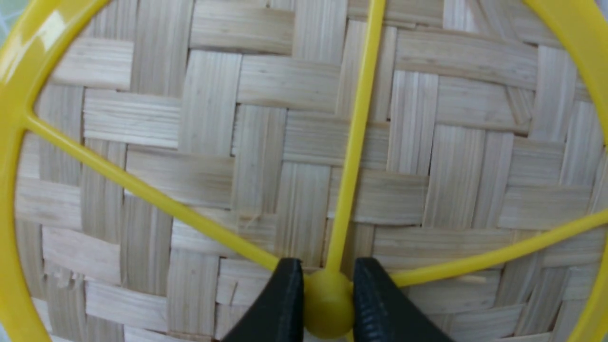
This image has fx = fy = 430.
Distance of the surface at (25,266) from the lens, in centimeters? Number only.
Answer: 14.1
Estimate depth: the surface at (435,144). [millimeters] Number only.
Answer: 129
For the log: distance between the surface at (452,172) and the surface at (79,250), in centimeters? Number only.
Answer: 11.9
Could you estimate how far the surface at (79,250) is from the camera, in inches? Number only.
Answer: 5.4
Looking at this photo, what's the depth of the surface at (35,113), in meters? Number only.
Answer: 0.131
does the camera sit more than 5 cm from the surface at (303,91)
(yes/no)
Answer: Yes.
